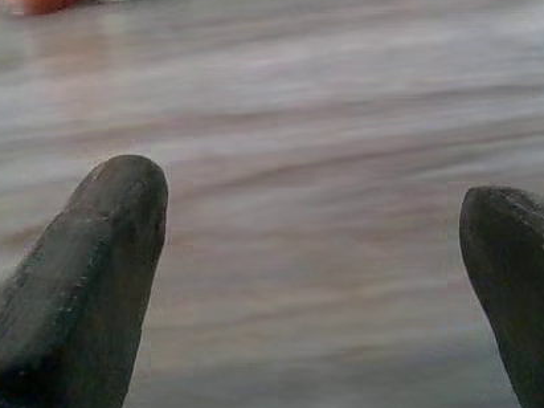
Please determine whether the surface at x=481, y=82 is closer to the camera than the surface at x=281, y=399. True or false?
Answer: False
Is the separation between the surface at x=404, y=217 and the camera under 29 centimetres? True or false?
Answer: True
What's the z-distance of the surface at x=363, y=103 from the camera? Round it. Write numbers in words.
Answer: Twenty-four centimetres
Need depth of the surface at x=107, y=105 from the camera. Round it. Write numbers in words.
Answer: Twenty-six centimetres
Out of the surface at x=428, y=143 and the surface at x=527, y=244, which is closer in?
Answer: The surface at x=527, y=244
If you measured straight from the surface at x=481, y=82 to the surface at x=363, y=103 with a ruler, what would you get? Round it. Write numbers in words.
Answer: Six centimetres
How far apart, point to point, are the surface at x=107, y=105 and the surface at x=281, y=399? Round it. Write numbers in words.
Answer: Eighteen centimetres
